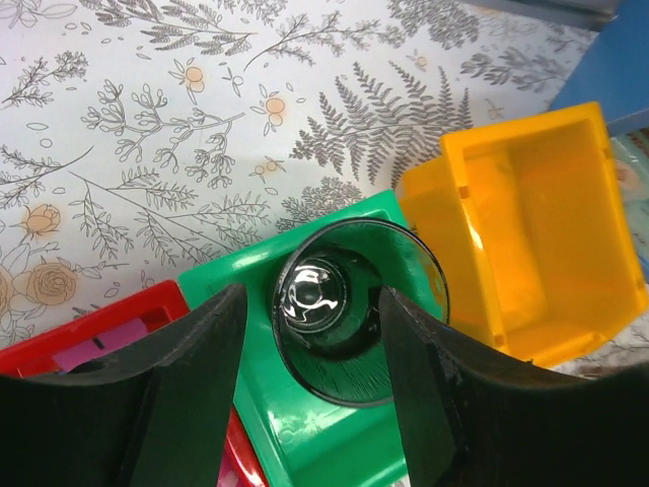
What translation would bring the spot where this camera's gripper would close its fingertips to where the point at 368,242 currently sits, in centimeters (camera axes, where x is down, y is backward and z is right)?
(-2.0, -6.6, 2.9)

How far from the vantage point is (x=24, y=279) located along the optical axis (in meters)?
0.238

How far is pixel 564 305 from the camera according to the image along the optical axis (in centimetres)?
31.0

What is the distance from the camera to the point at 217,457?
0.107 m

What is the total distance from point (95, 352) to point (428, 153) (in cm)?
25.8

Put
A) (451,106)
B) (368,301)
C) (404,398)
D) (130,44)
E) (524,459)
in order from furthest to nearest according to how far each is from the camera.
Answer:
(451,106) > (130,44) > (368,301) > (404,398) > (524,459)

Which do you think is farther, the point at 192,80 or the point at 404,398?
the point at 192,80

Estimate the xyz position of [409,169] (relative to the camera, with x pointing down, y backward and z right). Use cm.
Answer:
(-5.9, -30.4, 7.1)

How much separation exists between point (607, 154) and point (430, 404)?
10.03 inches

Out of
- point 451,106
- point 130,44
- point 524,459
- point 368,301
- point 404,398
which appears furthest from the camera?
point 451,106

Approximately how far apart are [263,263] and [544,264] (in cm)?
24.3

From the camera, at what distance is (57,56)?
0.248m

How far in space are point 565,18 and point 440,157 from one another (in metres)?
0.235

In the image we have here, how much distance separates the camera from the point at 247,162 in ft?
0.900

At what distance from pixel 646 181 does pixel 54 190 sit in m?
0.400

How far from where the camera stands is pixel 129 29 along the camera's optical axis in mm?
259

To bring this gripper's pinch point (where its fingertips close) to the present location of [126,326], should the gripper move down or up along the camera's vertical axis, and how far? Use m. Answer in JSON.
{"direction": "down", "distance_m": 0.019}

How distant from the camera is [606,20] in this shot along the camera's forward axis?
35.9cm

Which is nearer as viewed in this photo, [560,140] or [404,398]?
[404,398]

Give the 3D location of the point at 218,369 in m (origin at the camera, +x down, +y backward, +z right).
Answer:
(0.033, -0.108, -0.027)

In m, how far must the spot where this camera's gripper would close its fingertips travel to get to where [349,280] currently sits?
0.101

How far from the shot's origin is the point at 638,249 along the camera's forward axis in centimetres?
33.3

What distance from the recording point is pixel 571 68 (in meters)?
0.347

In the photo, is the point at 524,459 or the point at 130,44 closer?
the point at 524,459

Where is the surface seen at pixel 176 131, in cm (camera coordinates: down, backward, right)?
(-7.7, -26.4, -9.3)

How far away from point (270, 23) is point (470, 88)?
0.165m

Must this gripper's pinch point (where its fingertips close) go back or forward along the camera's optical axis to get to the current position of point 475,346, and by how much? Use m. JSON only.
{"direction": "back", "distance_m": 0.060}
